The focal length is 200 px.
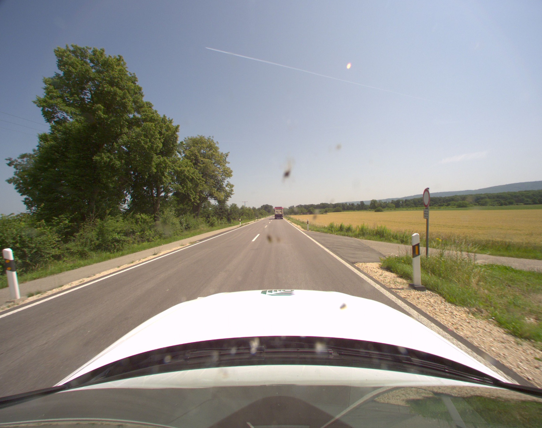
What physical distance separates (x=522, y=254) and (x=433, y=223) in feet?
67.3

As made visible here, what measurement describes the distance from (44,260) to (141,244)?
5168 millimetres

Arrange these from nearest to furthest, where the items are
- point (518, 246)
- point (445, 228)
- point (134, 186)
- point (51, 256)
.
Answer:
point (51, 256), point (518, 246), point (445, 228), point (134, 186)

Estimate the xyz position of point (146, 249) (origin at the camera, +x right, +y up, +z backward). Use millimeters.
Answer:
(-8104, -2261, -12769)

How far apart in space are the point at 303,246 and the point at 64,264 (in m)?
9.93

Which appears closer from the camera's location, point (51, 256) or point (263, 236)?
point (51, 256)

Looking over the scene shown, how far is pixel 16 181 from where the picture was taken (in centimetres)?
2888

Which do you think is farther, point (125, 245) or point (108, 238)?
point (125, 245)

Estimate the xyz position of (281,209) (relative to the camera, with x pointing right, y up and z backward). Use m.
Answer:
(1.83, 1.09, -58.94)

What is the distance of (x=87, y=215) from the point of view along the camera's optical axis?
48.6 feet

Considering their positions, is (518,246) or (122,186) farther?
(122,186)

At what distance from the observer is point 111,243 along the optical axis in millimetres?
11519

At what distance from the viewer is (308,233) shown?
15528mm

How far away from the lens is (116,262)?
8.74 m

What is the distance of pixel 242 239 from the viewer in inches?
500

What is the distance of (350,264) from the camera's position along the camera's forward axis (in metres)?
5.94

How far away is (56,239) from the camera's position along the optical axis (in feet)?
27.9

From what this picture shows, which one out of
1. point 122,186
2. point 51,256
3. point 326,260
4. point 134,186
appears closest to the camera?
point 326,260

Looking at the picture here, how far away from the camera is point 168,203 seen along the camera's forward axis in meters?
27.7

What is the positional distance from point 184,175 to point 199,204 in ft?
42.3

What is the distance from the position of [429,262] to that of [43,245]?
13995 millimetres

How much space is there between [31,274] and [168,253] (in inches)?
167

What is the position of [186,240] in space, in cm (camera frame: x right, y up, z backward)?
(-684, -215, -1576)
